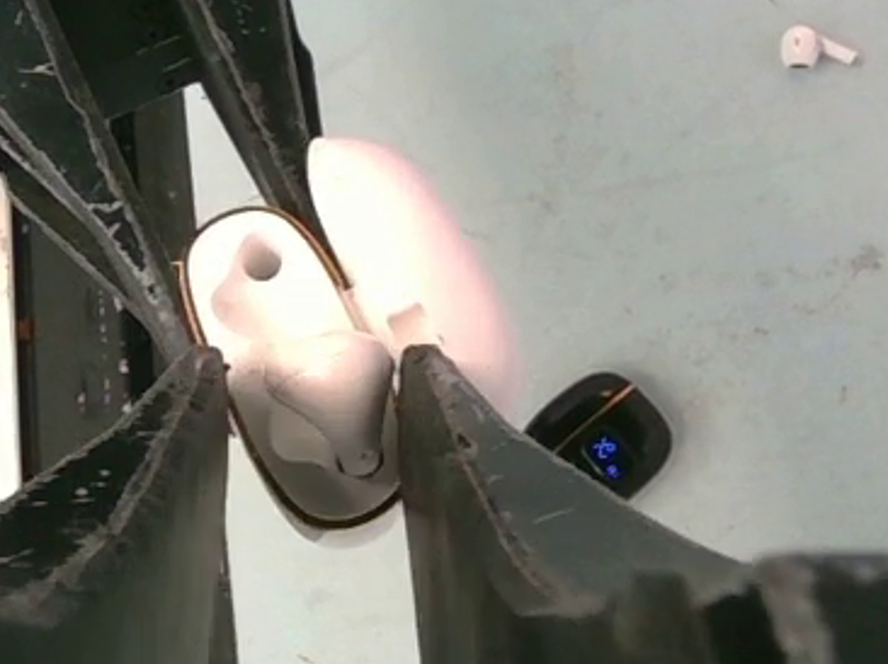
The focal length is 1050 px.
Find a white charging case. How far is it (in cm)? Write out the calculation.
Location: (309, 311)
Edge pixels: (235, 408), (467, 240)
Apparent size = sqrt((467 - 235)^2 + (408 - 240)^2) = 286 px
Actual size: about 4.1 cm
Depth = focal length * actual size / apparent size = 1050 * 4.1 / 286 = 15.1 cm
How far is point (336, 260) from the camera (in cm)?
16.1
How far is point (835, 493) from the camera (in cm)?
38.5
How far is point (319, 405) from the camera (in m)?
0.14
